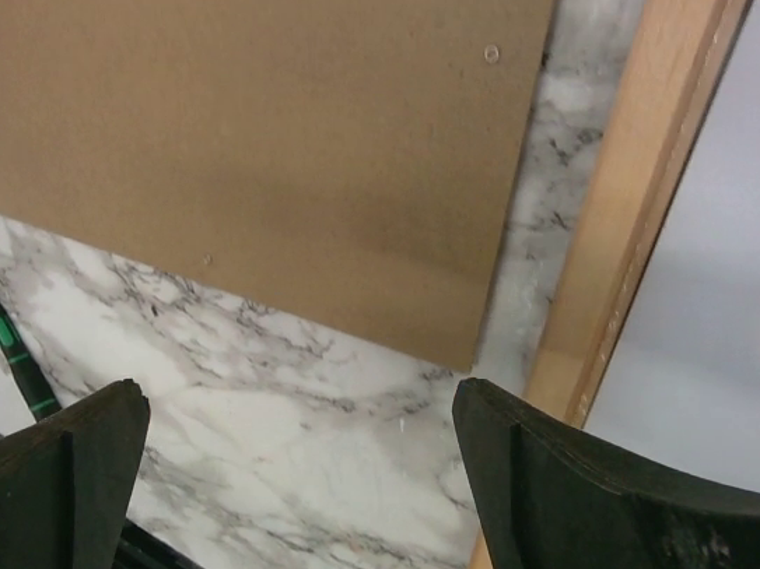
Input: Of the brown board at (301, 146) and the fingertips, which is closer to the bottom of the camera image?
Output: The fingertips
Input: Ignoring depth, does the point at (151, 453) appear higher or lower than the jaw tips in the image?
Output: Lower
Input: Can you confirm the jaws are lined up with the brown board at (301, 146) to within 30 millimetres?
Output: Yes
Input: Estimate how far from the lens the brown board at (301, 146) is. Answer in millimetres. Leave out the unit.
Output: 203
